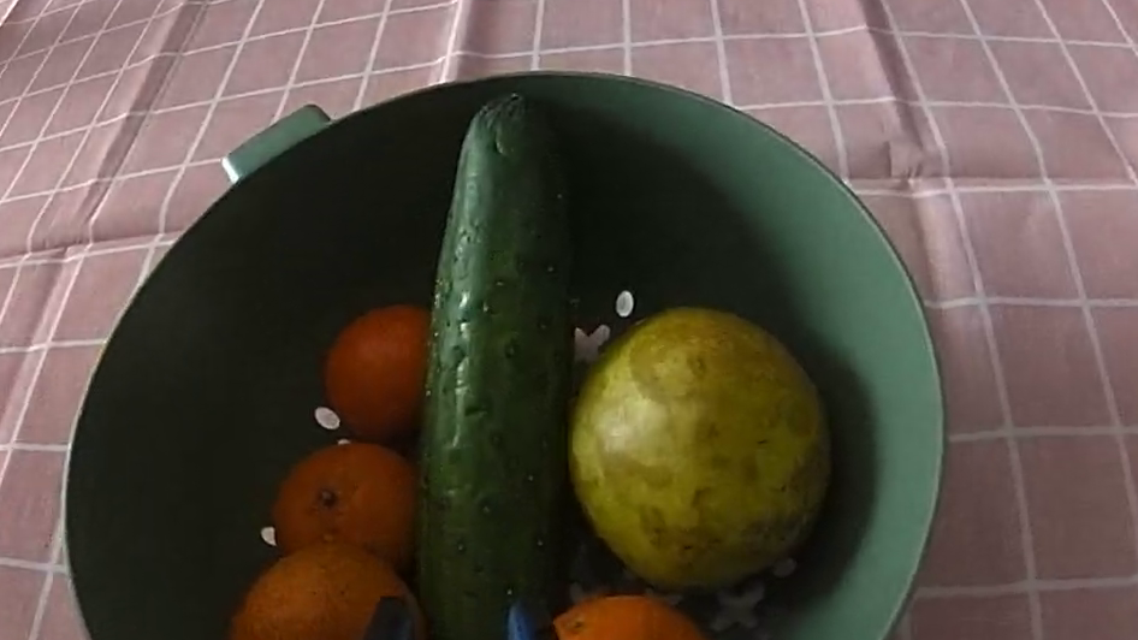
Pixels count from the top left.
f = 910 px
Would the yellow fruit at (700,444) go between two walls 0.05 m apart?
No

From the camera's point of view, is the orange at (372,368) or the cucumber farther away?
It would be the orange.

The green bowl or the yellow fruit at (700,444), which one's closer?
Should be the yellow fruit.

